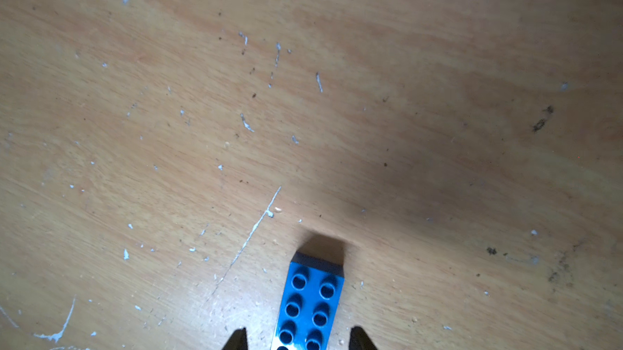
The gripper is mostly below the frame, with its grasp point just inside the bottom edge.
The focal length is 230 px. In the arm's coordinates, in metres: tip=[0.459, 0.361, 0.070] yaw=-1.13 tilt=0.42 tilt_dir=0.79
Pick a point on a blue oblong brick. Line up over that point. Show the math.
Blue oblong brick: pixel (310, 289)
Where the gripper would land: (303, 300)
Error right in the image ≈ 0.005 m
Error up in the image ≈ 0.005 m
Image right, in the arm's axes = (cos(yaw), sin(yaw)) = (cos(-1.13), sin(-1.13)) = (0.427, -0.904)
Image up, in the arm's axes = (-sin(yaw), cos(yaw)) = (0.904, 0.427)
Move = error right × image right + error up × image up = 0.005 × (0.427, -0.904) + 0.005 × (0.904, 0.427) = (0.007, -0.002) m
Target = tip + move = (0.459, 0.361) + (0.007, -0.002) = (0.466, 0.359) m
Length of the move = √(0.007² + (-0.002)²) = 0.007 m
Lined up before moving (within 0.02 m)? 0.007 < 0.02, so yes
